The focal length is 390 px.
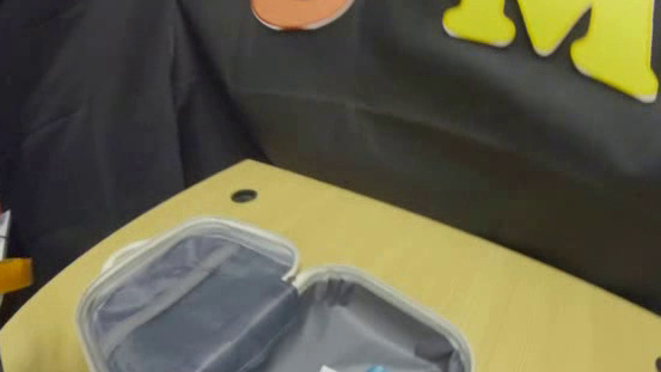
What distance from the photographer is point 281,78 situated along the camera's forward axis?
28.21 inches

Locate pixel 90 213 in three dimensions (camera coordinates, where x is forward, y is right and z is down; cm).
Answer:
(82.9, -58.2, 3.0)

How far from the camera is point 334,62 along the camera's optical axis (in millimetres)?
693

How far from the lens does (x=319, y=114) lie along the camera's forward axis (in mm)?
739

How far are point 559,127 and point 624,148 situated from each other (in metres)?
0.116

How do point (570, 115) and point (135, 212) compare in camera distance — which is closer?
point (570, 115)

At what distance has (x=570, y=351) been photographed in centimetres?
39.3

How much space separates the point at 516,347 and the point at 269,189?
538 millimetres

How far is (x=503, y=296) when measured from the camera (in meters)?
0.498

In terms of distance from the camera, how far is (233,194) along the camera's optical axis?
73.9 centimetres

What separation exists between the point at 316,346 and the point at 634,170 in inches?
22.73

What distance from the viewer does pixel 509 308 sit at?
0.474 meters

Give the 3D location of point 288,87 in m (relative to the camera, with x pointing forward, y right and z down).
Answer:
(0.723, -0.079, -0.214)

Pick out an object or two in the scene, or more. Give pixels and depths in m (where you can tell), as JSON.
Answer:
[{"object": "worktop", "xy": [565, 329], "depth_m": 0.431}, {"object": "suitcase", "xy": [279, 353]}]

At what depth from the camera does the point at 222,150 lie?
821 mm

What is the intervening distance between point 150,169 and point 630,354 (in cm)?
94.5

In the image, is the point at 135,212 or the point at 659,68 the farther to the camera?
the point at 135,212

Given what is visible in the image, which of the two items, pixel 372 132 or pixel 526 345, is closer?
pixel 526 345
